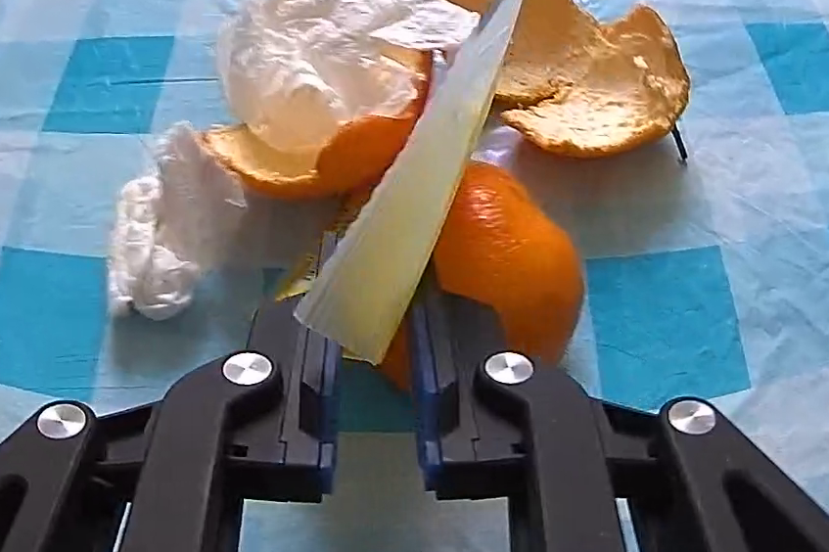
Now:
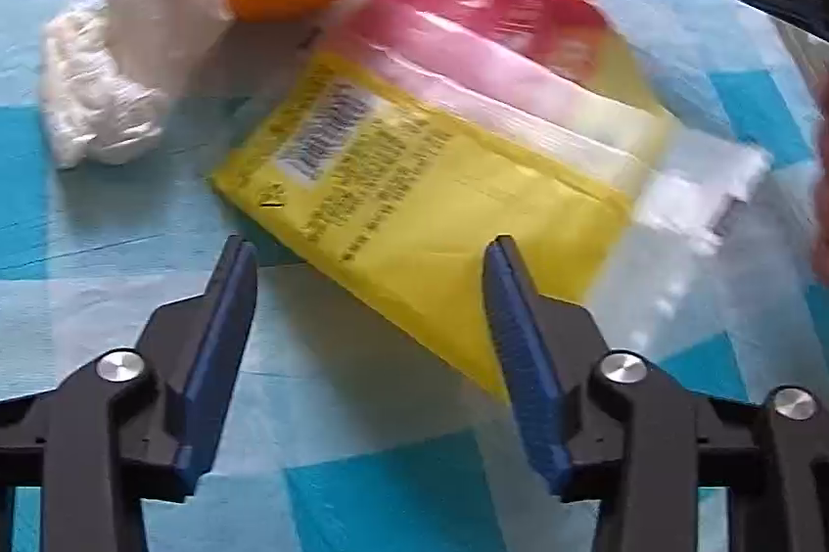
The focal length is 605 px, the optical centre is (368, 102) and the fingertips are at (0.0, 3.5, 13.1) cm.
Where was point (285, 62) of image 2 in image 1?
[316, 238]
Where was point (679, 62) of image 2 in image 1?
[792, 214]
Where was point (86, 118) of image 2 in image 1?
[128, 282]
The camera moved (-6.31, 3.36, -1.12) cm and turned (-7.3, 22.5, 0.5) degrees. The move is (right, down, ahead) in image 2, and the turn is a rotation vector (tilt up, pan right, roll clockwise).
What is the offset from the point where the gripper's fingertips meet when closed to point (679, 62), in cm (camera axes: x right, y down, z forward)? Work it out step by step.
In image 1: (792, 214)
Lens distortion: too large to triangulate
Depth by eye ≈ 25.2 cm
Right of the camera ≈ 14.4 cm
Down from the camera ≈ -1.9 cm
From the fingertips = (right, down, depth) - fingertips = (14.4, -1.9, 25.2) - (0.0, 3.5, 13.1) = (14.4, -5.4, 12.1) cm
Would the fingertips close on that exact spot? no
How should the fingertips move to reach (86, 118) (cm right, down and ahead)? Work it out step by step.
In image 1: (128, 282)
Lens distortion: large, but it mostly cancels out here
Without the rotation = (128, 282) rotated by (7.3, -22.5, -0.5) degrees = (-200, 242)
Disparity in x = -200 - 86 = -286 px
Pixels from centre = -200 - 368 = -568 px
Depth = (focal length · move right - pixels from centre · move ahead) / disparity = (605 · (-6.31) - (-568) · (-1.12)) / (-286) = (-3817.55 - 636.16) / (-286) = -4453.71 / (-286) = 15.6 cm
Right of the camera ≈ -7.9 cm
Down from the camera ≈ 0.5 cm
From the fingertips = (right, down, depth) - fingertips = (-7.9, 0.5, 15.6) - (0.0, 3.5, 13.1) = (-7.9, -3.0, 2.5) cm
Would the fingertips close on that exact spot? no
